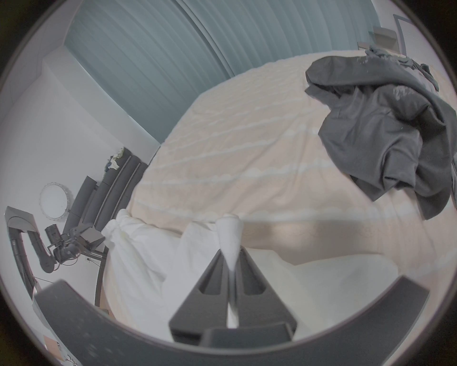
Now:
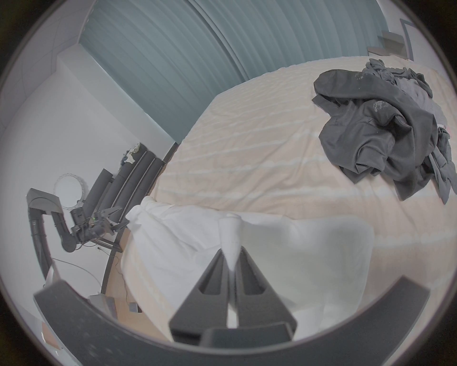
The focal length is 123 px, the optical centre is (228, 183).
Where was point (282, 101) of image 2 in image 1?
[269, 94]
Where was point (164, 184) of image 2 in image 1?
[139, 195]
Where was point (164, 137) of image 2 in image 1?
[149, 140]
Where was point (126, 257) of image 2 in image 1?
[106, 276]
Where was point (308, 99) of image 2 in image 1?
[299, 90]
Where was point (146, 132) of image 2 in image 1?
[130, 135]
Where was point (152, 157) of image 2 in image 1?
[137, 162]
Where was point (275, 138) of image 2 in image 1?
[261, 138]
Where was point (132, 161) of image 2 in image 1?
[116, 167]
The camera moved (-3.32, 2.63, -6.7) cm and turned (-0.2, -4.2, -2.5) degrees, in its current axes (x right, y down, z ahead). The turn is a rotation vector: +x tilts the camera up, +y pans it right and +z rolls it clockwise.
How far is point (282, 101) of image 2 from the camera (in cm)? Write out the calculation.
Same point in image 1: (269, 94)
Lens distortion: too large to triangulate
Depth ≈ 38.7 cm
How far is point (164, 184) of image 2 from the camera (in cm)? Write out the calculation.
Same point in image 1: (139, 195)
Lens distortion: too large to triangulate
Depth ≈ 51.4 cm
